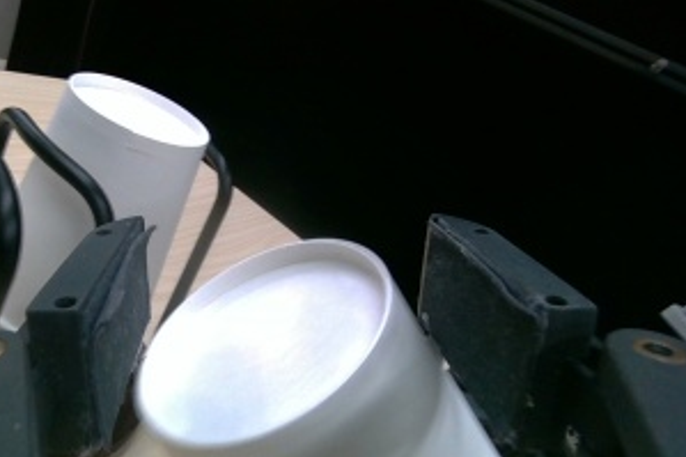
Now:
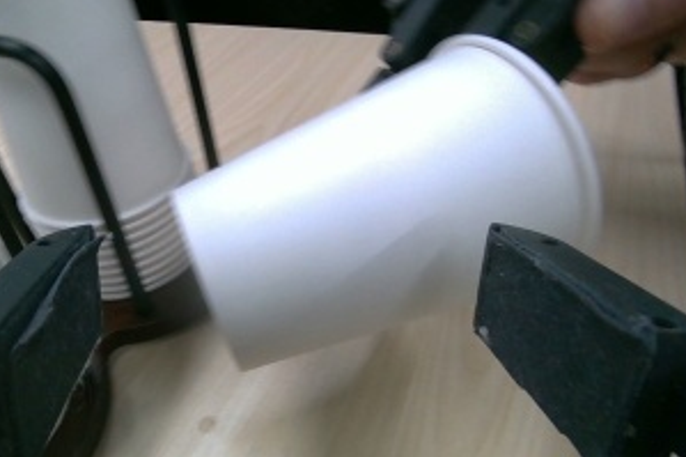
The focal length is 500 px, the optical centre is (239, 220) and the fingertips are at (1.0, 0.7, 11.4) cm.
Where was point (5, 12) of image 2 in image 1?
[98, 151]
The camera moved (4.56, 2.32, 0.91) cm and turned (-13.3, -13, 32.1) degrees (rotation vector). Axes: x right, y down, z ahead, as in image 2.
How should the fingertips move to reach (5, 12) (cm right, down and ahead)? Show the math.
In image 1: (98, 151)
Lens distortion: small
Without the rotation = (98, 151) rotated by (13.3, 13, -32.1) degrees = (160, 95)
Shift in x = 160 − 5 = 155 px
Pixels from centre = 160 − 239 = -79 px
Depth = (focal length × move right − pixels from centre × move ahead) ÷ shift = (500 × 4.56 − (-79) × 0.91) ÷ 155 = (2280 − (-71.89)) ÷ 155 = 2351.89 ÷ 155 = 15.2 cm
Right of the camera = (x − centre x) × depth ÷ focal length = (5 − 239) × 15.2 ÷ 500 = -7.1 cm
Down from the camera = (y − centre y) × depth ÷ focal length = (12 − 220) × 15.2 ÷ 500 = -6.3 cm
Offset = (right, down, depth) − fingertips = (-7.1, -6.3, 15.2) − (1.0, 0.7, 11.4) = (-8.1, -7.0, 3.8) cm
Between the fingers? no
